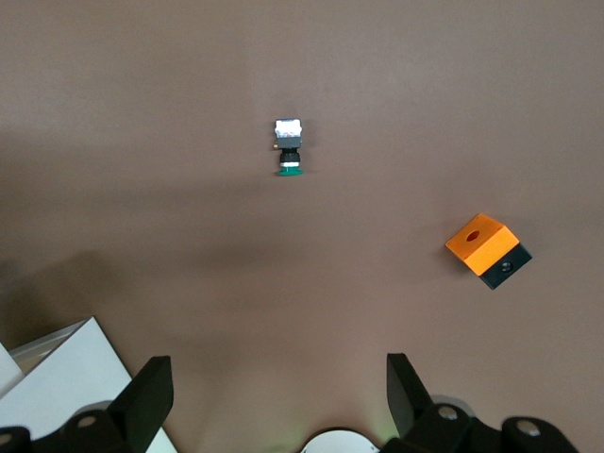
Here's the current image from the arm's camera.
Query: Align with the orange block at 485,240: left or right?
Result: right
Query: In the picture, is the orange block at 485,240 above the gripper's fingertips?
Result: yes
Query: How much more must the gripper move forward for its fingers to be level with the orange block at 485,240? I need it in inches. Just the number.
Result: 13.2
